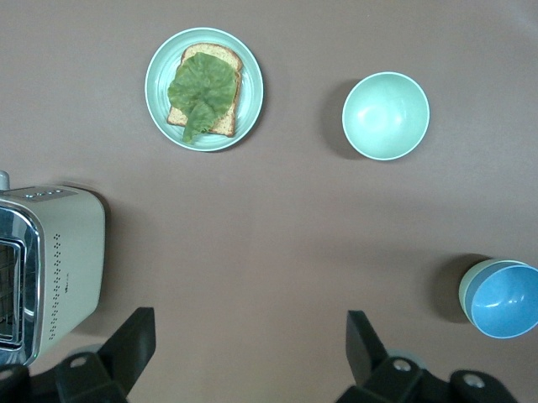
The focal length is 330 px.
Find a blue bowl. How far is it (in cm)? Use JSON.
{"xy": [507, 301], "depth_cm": 57.2}
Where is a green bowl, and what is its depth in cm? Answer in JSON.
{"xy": [465, 289], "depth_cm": 55.0}
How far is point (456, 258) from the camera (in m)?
0.590
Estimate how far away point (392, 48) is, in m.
0.540
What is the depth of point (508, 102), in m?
0.545
